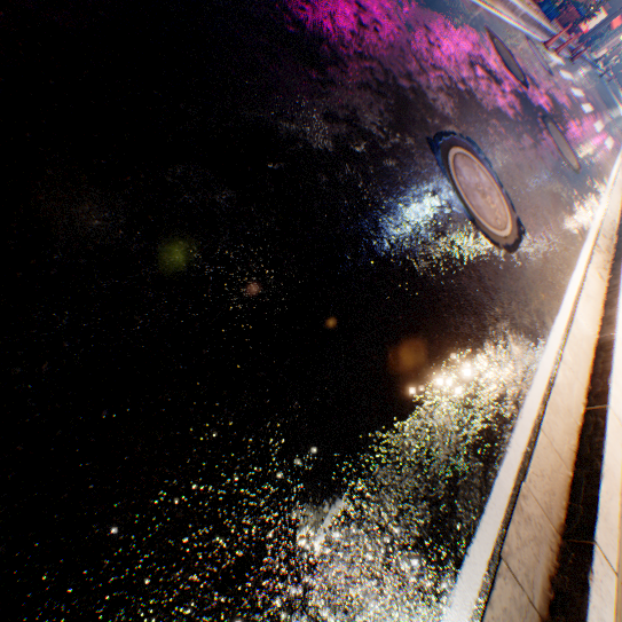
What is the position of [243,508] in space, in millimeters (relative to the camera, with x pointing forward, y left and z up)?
(1240, 230, -667)

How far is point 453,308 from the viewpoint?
2.59 meters

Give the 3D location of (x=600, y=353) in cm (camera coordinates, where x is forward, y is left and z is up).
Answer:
(386, -296, -43)

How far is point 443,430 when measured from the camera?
6.70 feet

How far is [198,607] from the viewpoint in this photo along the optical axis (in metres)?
1.06

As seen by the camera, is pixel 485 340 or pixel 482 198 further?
pixel 482 198

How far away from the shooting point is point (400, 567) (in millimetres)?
1542

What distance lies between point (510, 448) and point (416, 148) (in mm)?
2472

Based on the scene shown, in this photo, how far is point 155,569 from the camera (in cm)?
103

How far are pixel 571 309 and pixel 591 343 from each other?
1.32ft

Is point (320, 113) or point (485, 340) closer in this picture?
point (320, 113)

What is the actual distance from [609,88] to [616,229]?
4304 cm

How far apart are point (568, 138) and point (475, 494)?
32.4 ft

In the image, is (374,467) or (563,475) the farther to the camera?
(563,475)

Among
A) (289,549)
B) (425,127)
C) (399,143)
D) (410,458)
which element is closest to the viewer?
(289,549)

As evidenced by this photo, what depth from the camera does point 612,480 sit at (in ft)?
8.55

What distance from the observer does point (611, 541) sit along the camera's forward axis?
2.27 m

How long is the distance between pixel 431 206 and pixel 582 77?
2403 cm

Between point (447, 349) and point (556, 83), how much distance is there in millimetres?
13371

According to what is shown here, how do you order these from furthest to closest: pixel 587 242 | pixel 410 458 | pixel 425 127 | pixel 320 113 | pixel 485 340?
pixel 587 242
pixel 425 127
pixel 485 340
pixel 320 113
pixel 410 458

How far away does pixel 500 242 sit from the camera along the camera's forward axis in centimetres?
360

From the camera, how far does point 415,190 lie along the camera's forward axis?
2911 mm

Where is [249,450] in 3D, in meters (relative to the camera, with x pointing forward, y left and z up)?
(1.32, 0.22, -0.51)
